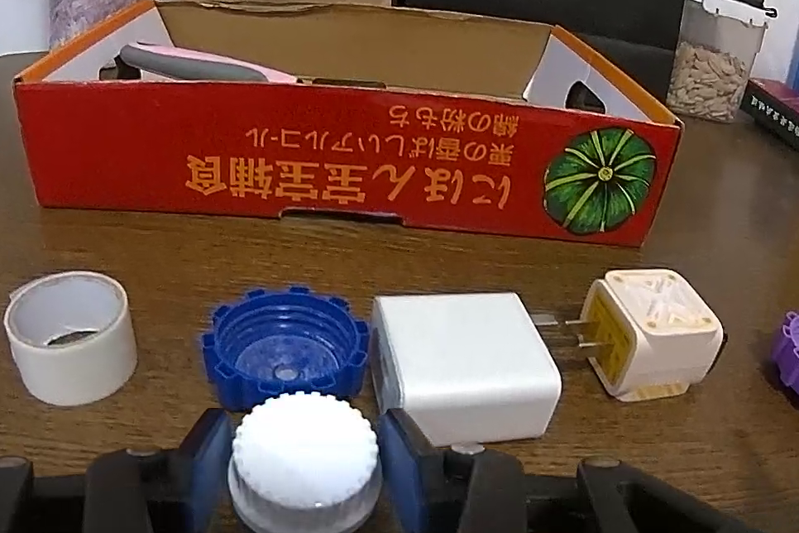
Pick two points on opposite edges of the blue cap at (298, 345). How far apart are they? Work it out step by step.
Actual size ≈ 5.3 cm
Endpoints: (202, 356), (369, 337)
Size in the image = √((369 − 202)² + (356 − 337)²) = 168 px
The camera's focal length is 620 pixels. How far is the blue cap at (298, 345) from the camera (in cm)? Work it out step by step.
Depth = focal length × actual size / size in the image = 620 × 5.3 / 168 = 19.6 cm
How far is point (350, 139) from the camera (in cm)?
26.9
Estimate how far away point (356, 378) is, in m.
0.189
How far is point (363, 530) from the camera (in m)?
0.162
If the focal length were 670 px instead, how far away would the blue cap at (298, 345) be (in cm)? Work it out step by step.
Depth = focal length × actual size / size in the image = 670 × 5.3 / 168 = 21.1 cm
